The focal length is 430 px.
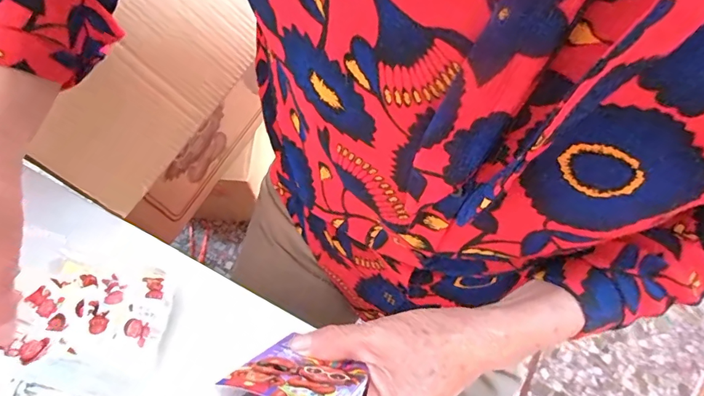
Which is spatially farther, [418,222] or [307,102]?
[418,222]

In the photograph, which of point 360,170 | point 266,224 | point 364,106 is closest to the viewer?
point 364,106

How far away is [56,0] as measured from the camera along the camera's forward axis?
0.306 m

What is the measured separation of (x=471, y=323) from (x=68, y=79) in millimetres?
351

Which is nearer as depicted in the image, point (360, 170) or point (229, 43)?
point (360, 170)

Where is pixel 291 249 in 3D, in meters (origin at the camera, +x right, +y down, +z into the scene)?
(-0.075, 0.063, 0.526)

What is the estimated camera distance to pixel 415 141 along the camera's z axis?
0.857ft

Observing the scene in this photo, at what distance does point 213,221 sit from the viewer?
1120 mm

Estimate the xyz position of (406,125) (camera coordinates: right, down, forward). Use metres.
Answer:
(0.031, -0.042, 0.258)

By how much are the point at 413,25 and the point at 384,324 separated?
160 millimetres

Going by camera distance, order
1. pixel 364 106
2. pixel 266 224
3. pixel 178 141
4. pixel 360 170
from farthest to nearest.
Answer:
pixel 266 224 > pixel 178 141 > pixel 360 170 > pixel 364 106

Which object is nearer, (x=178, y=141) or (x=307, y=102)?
(x=307, y=102)

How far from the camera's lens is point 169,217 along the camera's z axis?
0.786 meters

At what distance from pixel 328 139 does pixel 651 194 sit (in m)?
0.180

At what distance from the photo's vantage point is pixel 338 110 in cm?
26.7

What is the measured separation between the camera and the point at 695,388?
98.3 cm

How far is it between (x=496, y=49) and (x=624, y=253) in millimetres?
164

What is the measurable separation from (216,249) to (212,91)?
69.8 cm

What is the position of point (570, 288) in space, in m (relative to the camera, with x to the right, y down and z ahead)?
(0.134, 0.056, 0.274)

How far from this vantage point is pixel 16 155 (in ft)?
0.968

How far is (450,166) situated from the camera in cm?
26.0

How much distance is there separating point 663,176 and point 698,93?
4.0 centimetres

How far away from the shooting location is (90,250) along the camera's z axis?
41.0 centimetres
